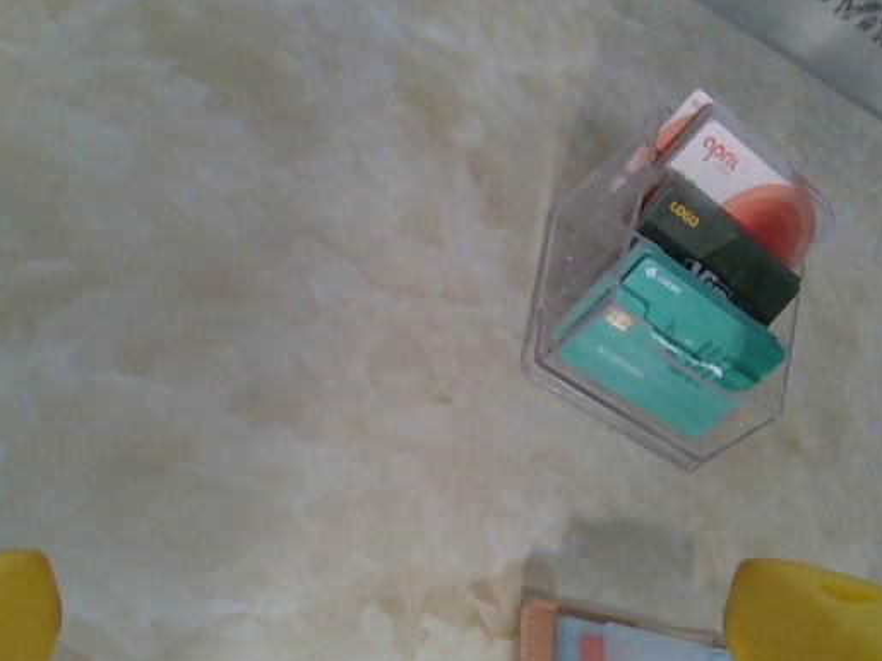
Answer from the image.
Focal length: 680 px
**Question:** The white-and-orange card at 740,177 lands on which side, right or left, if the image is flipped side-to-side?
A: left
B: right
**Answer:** A

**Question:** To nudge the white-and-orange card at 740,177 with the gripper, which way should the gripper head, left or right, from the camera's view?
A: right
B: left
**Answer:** A

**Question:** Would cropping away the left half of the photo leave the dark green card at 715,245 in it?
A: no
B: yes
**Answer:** B

